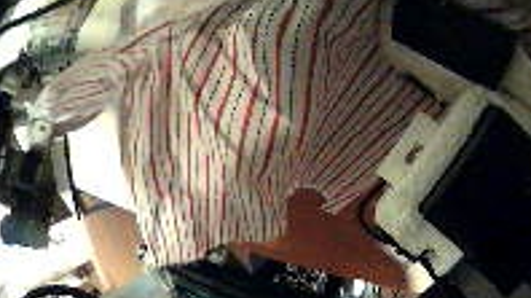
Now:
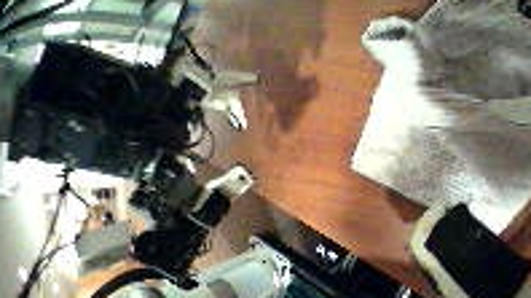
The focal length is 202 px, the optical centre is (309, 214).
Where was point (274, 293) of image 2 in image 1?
out of view
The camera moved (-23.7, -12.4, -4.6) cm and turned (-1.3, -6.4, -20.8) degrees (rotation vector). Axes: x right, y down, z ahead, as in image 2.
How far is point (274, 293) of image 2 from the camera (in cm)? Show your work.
Match in image 1: out of view, so can't triangulate
Estimated depth: about 47.3 cm
